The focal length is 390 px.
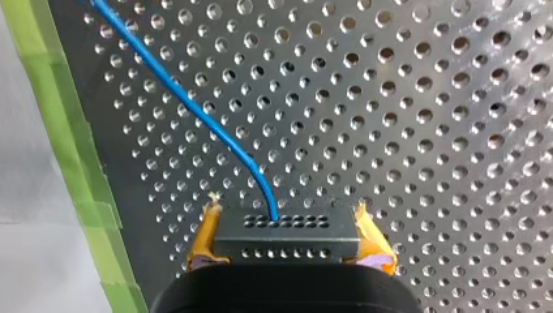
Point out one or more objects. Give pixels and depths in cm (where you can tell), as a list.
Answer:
- blue cable (196, 108)
- black connector (287, 228): 11.3 cm
- perforated bench (423, 131): 24.6 cm

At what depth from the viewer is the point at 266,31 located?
0.795ft

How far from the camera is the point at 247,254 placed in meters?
0.111

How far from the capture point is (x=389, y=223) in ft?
0.921

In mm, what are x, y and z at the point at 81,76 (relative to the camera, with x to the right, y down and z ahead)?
(-143, -66, 287)

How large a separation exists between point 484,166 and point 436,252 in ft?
0.238

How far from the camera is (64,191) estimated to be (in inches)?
13.56

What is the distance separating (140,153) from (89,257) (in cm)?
13.9

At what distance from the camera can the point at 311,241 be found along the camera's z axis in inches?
4.29

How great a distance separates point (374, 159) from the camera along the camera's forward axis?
0.872ft

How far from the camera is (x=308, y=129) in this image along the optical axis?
0.264m

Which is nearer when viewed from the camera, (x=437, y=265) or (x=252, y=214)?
(x=252, y=214)

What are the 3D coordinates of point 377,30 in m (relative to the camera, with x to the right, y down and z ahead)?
(0.057, -0.079, 0.227)

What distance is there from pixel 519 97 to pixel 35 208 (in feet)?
1.305

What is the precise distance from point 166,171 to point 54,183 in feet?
0.373

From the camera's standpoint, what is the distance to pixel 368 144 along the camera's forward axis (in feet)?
0.848

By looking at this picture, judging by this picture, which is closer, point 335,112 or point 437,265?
point 335,112

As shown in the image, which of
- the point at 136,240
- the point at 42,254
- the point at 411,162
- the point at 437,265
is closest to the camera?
the point at 411,162
